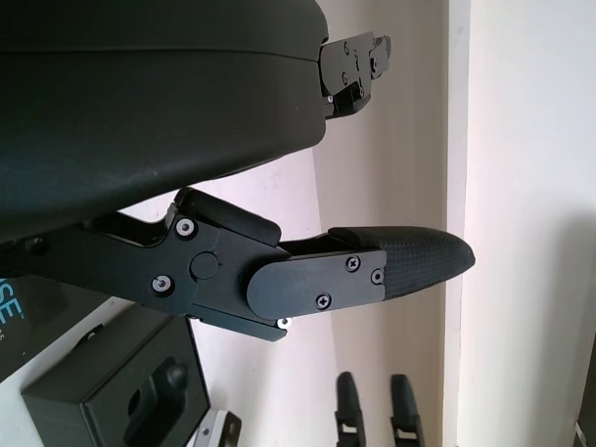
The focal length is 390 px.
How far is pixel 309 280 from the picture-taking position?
8.6 cm

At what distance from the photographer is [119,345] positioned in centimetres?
18.4

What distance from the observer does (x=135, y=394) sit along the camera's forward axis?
0.183m

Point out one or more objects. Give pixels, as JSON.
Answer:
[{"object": "box", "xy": [127, 403]}]

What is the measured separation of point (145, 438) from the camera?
0.187 m

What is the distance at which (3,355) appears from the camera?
0.117 metres

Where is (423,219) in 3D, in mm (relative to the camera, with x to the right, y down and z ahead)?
(164, -5, 506)

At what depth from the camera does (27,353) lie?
125 millimetres

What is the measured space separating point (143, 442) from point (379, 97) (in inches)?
16.84

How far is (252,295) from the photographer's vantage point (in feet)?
0.267

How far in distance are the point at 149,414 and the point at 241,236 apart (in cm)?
16.5

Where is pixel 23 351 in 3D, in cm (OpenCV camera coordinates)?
(-9.0, 4.2, 12.3)

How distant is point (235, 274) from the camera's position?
0.082m
